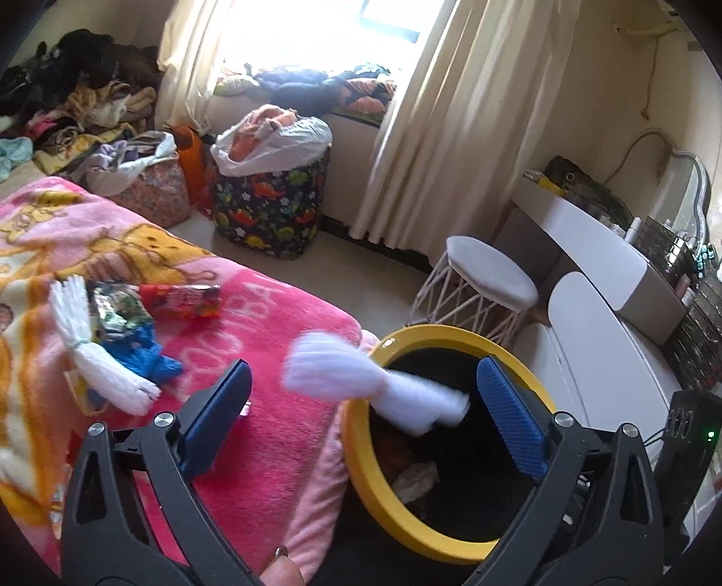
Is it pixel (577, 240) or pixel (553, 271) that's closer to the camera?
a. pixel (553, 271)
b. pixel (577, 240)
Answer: b
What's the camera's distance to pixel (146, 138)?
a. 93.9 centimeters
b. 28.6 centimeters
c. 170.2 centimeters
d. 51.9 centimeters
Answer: a
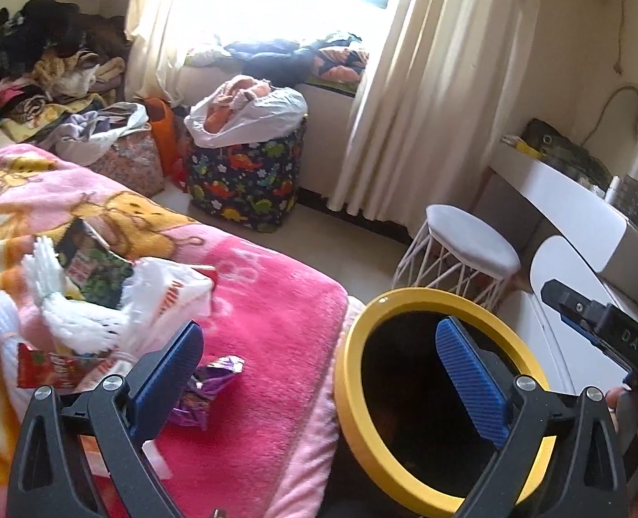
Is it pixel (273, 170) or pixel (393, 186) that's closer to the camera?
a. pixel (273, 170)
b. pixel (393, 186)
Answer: a
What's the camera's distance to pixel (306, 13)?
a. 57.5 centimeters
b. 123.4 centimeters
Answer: b
